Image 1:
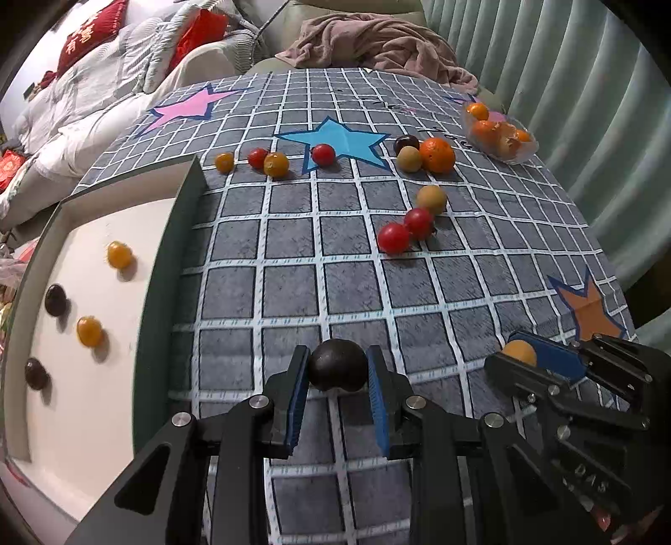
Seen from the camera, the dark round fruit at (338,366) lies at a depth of 10.7cm.
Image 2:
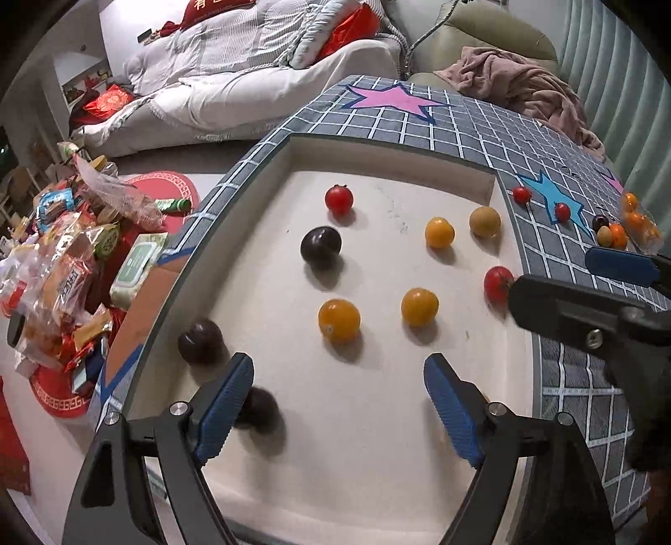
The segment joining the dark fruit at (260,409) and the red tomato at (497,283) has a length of 15.8cm.
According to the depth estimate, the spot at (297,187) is 22.2cm from the camera.
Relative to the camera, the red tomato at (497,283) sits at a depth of 14.7cm.
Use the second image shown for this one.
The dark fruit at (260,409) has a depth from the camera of 10.9cm.
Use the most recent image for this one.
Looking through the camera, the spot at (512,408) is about 11.2cm away.
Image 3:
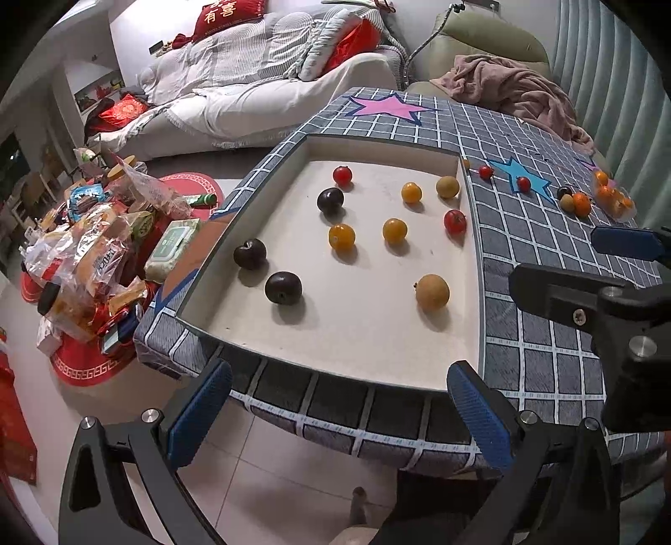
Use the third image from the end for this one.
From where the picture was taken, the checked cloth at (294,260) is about 17.0cm away.
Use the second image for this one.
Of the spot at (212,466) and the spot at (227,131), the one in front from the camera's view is the spot at (212,466).
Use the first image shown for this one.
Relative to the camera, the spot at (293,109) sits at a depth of 29.6cm.
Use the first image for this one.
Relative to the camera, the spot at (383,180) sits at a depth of 21.8cm.
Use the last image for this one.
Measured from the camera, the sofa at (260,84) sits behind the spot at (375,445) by 85.9cm.
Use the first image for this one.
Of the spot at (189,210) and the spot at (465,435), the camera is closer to the spot at (465,435).
